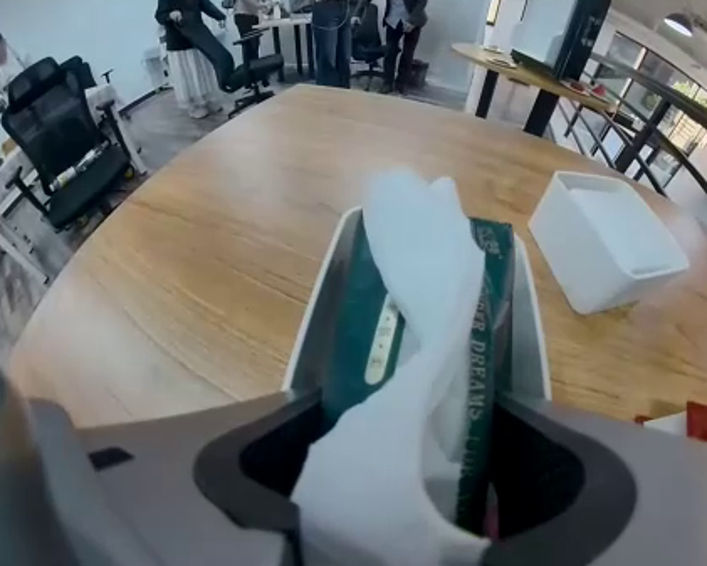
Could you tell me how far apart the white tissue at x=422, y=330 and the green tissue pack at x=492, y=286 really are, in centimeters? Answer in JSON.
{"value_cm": 3.8}
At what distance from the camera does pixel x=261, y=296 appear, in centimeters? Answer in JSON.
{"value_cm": 20.4}
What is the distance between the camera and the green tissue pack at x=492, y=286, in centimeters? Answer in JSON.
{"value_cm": 9.4}
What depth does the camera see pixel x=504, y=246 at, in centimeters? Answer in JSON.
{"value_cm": 9.8}
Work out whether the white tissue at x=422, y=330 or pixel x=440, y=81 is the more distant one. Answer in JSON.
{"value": "pixel x=440, y=81"}
